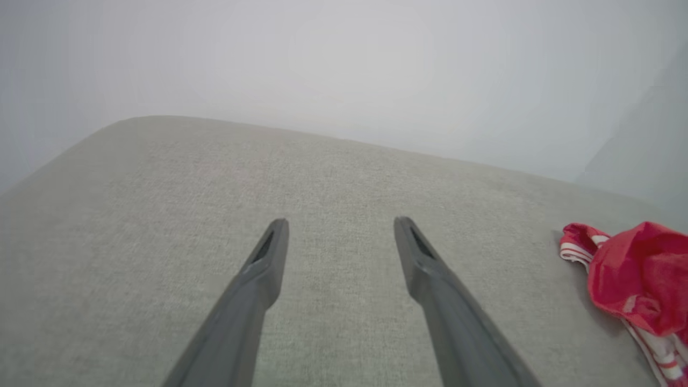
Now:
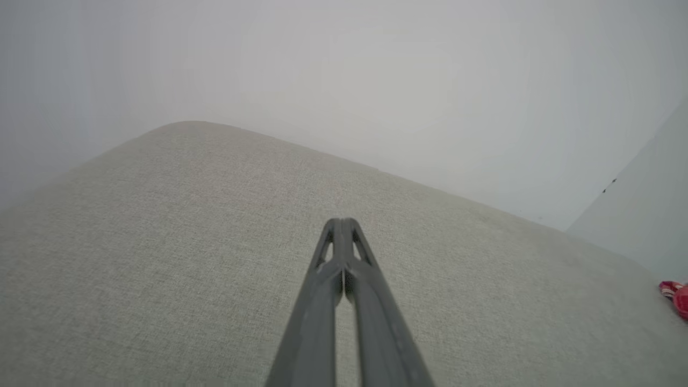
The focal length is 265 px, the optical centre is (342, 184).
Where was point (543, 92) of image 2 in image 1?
[547, 24]
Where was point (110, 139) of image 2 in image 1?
[58, 151]
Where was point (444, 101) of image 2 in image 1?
[433, 51]
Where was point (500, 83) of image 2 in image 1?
[498, 19]
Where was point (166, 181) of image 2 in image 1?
[92, 210]
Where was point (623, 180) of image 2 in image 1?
[634, 116]
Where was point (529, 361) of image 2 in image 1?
[588, 374]
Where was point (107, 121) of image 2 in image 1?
[49, 132]
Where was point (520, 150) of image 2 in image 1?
[524, 97]
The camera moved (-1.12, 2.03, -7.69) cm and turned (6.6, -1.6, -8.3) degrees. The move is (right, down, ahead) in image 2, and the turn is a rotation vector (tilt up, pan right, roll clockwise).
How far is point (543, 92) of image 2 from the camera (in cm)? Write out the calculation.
Same point in image 1: (547, 24)
Lens distortion: too large to triangulate
Depth ≈ 56.8 cm
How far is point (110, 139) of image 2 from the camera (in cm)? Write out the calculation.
Same point in image 1: (58, 151)
Lens distortion: too large to triangulate
Depth ≈ 69.1 cm
